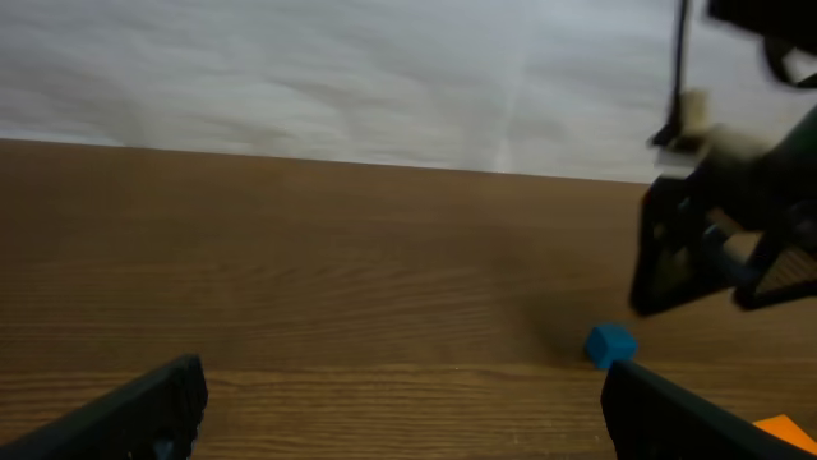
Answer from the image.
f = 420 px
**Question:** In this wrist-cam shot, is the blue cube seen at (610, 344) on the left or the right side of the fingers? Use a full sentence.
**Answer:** The blue cube seen at (610, 344) is positioned to the gripper's right.

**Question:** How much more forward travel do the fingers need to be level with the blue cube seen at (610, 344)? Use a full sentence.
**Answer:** The forward offset of the blue cube seen at (610, 344) from the gripper's fingertips along the tool axis is 198 mm.

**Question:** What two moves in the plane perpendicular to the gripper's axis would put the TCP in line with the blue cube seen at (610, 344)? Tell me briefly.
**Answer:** Shift 160 mm right and 158 mm down.

